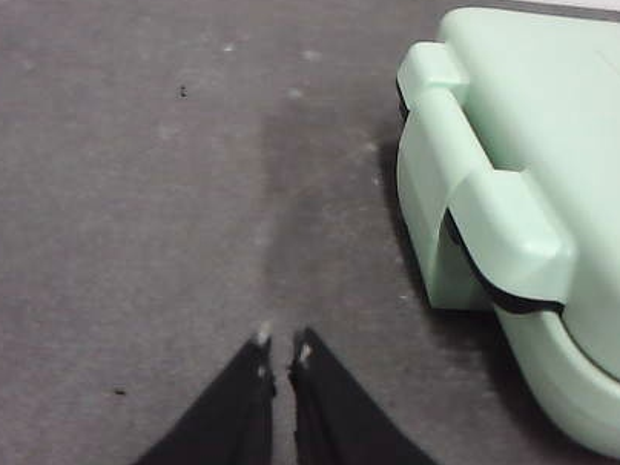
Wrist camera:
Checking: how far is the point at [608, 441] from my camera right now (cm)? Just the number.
23.0
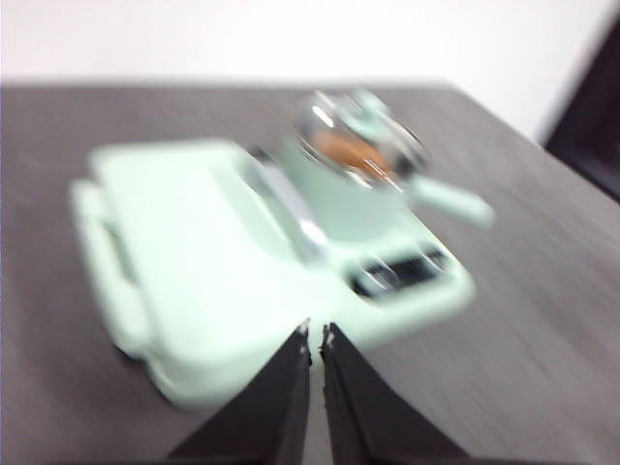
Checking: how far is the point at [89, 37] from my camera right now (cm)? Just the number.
65.2
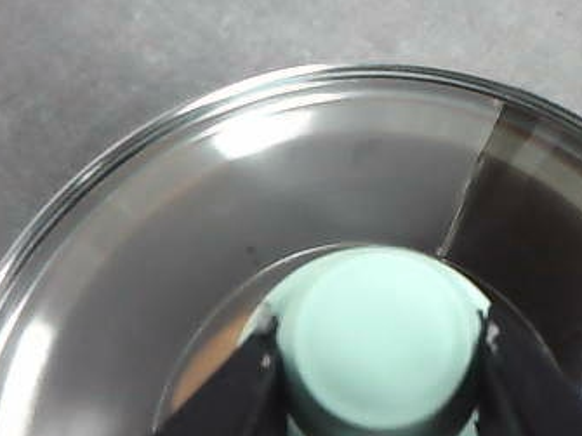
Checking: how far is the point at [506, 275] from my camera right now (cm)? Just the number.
18.0
